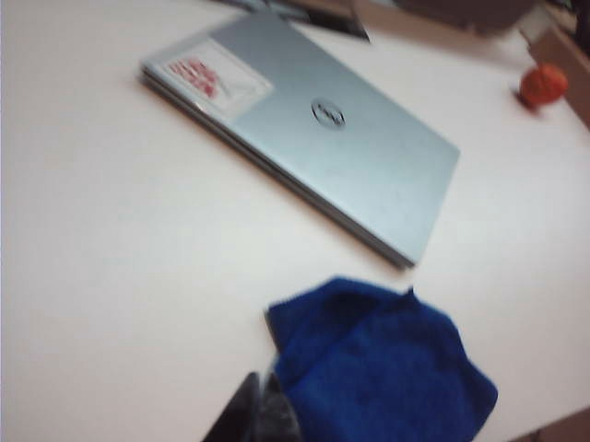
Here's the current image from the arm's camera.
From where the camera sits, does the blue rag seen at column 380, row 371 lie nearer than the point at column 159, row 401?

Nope.

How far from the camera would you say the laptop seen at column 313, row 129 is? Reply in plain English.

The laptop seen at column 313, row 129 sits about 44 centimeters away.

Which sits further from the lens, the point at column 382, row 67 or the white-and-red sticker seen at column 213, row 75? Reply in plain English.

The point at column 382, row 67 lies farther out.

